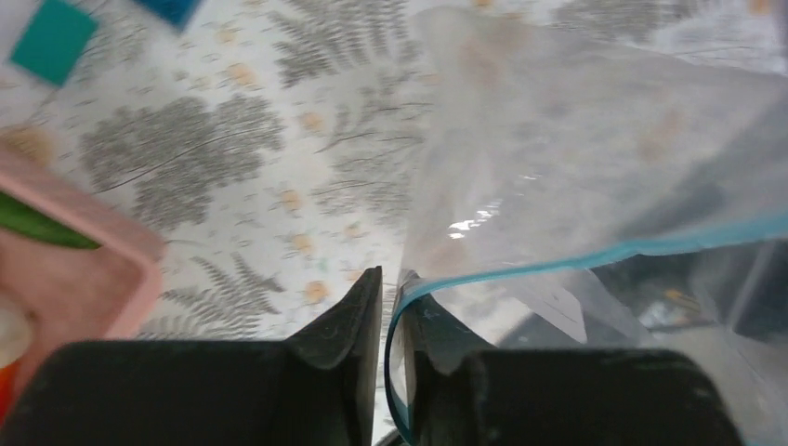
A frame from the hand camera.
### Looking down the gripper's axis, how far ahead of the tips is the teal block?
16cm

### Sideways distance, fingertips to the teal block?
20cm to the left

